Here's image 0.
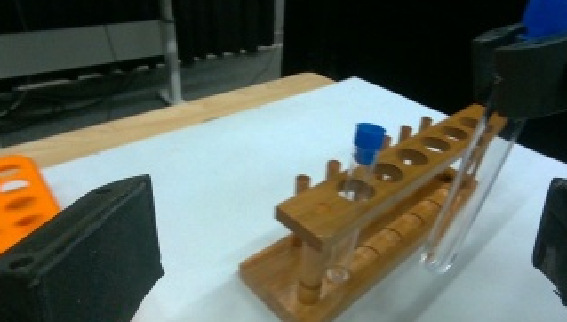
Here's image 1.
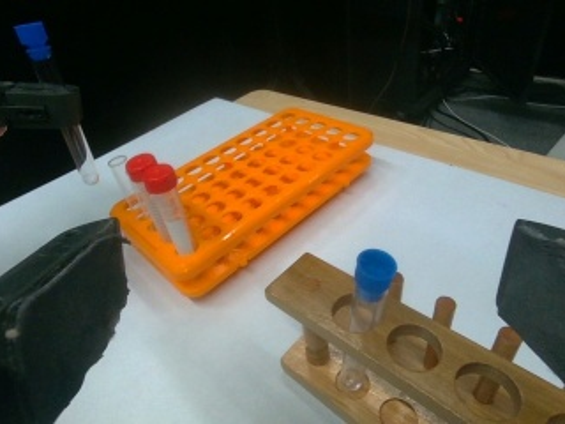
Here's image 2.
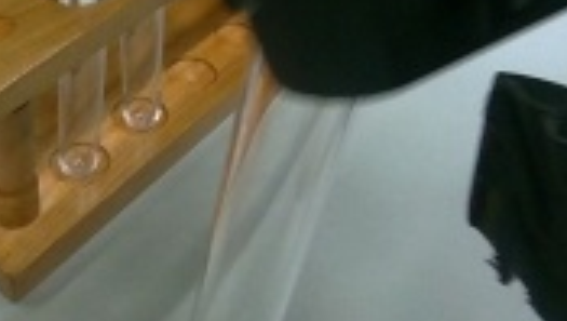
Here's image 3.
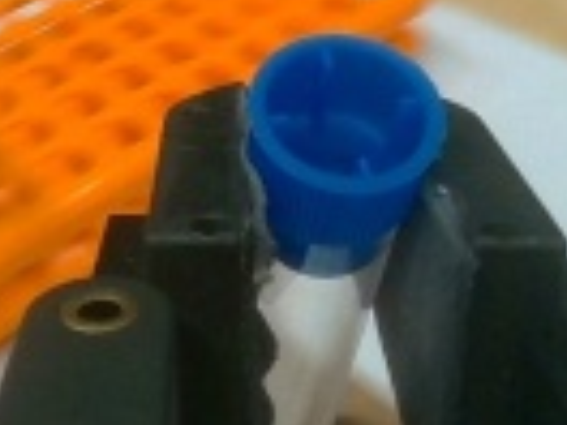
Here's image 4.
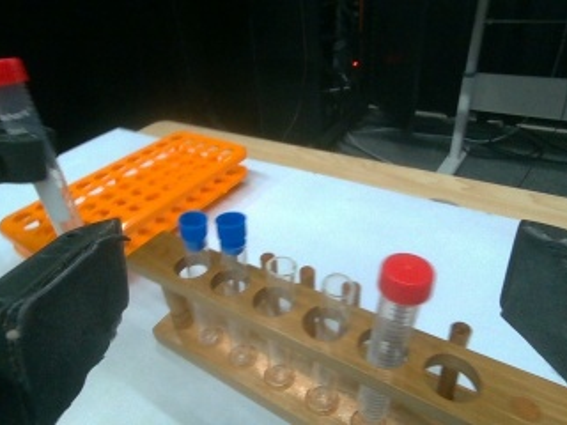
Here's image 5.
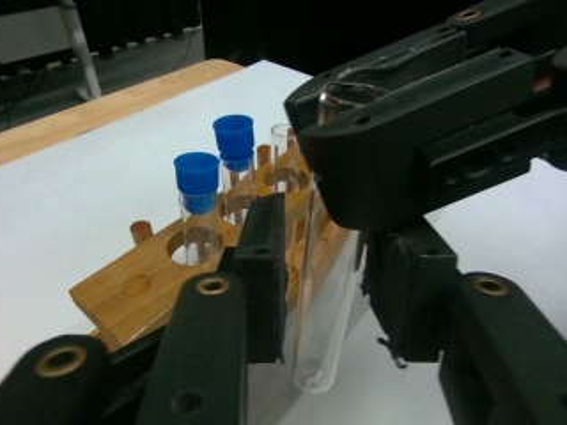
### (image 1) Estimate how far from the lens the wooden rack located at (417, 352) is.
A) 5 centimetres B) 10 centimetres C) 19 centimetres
C

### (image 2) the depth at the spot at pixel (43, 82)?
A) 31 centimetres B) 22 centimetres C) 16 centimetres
C

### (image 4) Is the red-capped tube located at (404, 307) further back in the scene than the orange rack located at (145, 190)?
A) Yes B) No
B

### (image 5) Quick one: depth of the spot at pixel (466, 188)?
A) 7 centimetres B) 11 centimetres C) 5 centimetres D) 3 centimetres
A

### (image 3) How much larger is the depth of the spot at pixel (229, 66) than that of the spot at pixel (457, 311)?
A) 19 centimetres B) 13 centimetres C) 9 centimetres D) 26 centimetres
D

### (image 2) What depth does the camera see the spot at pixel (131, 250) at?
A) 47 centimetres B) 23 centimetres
B

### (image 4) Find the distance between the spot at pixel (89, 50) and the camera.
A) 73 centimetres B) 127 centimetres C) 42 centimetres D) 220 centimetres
B

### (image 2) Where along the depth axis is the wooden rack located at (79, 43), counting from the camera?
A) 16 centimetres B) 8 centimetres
A

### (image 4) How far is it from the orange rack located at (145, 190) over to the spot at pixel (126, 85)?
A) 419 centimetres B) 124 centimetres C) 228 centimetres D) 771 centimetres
B

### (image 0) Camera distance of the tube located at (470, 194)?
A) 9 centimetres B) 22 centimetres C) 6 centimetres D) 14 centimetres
D

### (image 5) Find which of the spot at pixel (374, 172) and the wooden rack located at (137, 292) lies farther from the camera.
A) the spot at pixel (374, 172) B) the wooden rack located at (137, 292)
B

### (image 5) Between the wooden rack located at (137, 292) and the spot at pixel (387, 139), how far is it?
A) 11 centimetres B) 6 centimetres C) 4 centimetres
A

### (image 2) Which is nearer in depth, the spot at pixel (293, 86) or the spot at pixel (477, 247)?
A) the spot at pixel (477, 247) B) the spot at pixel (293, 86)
B

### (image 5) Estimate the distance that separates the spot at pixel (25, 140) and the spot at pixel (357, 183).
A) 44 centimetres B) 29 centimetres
A

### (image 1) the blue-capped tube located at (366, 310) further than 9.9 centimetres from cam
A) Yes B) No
A

